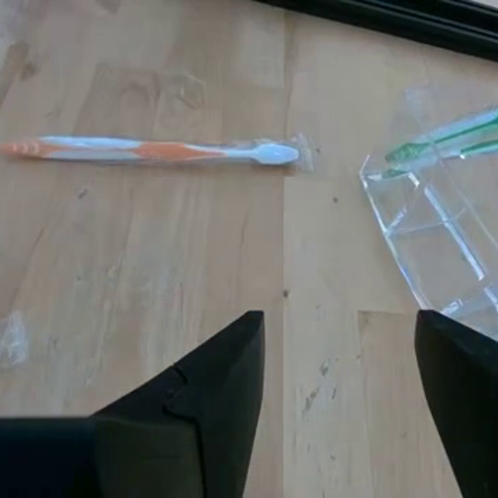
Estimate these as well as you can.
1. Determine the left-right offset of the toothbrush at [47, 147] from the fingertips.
0.164 metres left
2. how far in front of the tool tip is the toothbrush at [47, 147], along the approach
approximately 0.179 metres
